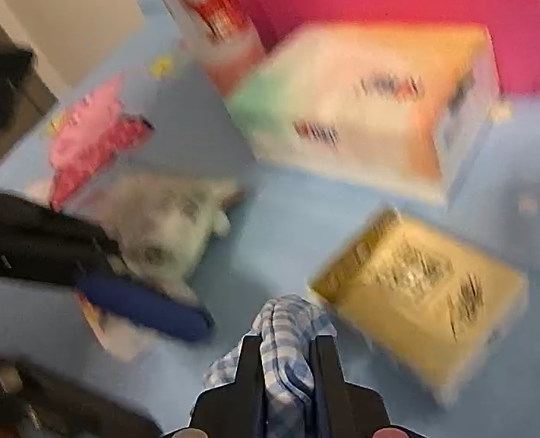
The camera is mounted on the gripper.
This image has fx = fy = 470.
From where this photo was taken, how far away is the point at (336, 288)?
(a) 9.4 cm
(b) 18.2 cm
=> (b) 18.2 cm
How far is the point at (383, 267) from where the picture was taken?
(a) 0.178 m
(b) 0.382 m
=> (a) 0.178 m
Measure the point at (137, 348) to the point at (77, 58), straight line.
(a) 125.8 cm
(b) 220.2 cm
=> (a) 125.8 cm
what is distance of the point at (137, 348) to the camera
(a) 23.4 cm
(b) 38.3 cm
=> (a) 23.4 cm
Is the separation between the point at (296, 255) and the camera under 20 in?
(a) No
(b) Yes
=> (b) Yes
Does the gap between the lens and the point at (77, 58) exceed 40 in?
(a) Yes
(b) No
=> (a) Yes
